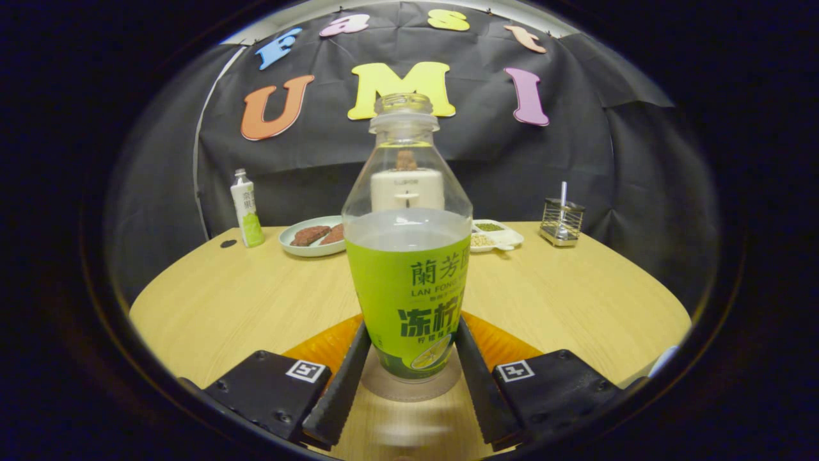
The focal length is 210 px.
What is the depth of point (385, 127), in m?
0.08
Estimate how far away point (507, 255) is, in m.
0.35
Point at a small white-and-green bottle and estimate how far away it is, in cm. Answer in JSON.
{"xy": [246, 208], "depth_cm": 34.9}
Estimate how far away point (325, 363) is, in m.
0.07
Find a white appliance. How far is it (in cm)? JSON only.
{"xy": [406, 186], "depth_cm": 7.8}
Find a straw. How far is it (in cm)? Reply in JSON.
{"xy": [561, 226], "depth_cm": 36.5}
